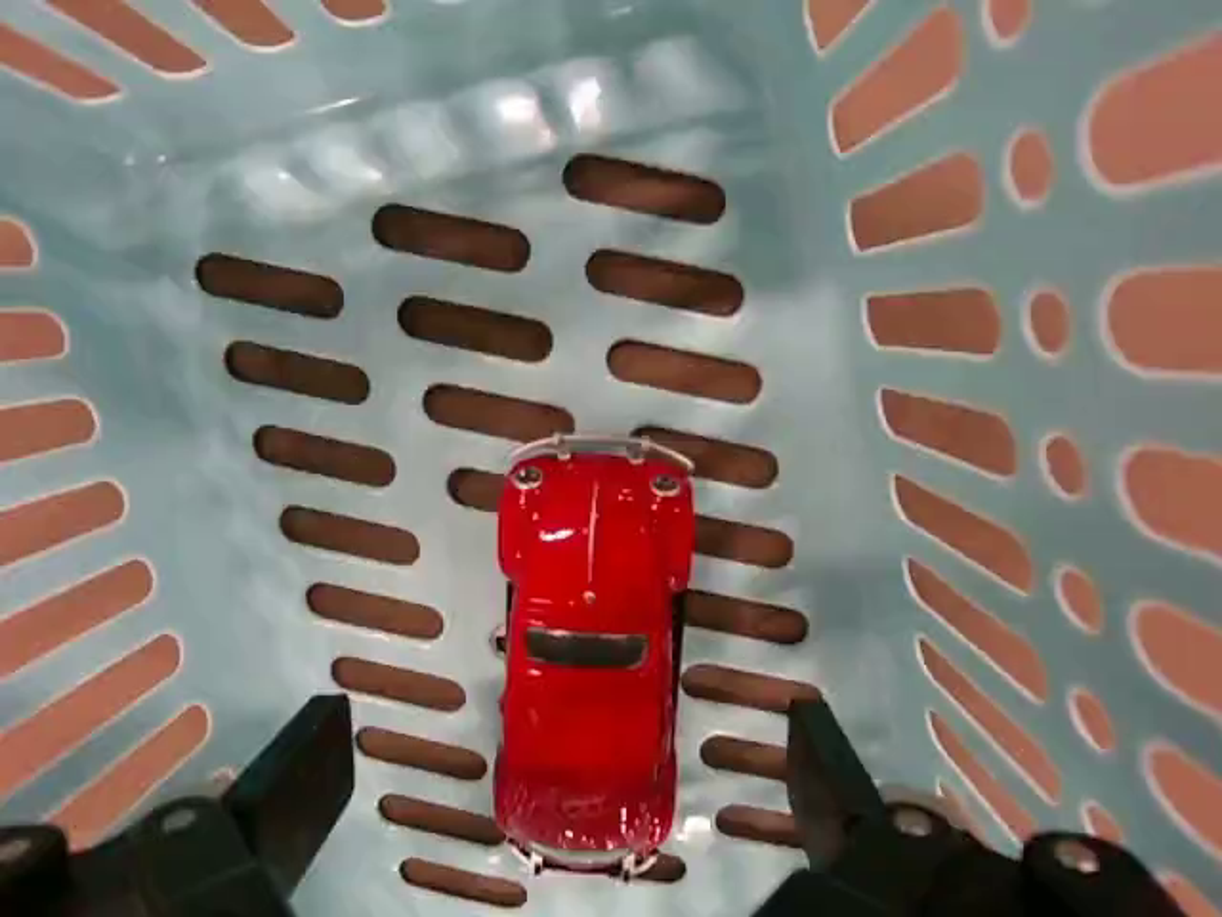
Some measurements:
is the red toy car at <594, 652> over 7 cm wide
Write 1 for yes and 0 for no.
0
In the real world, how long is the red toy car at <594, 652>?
9.7 cm
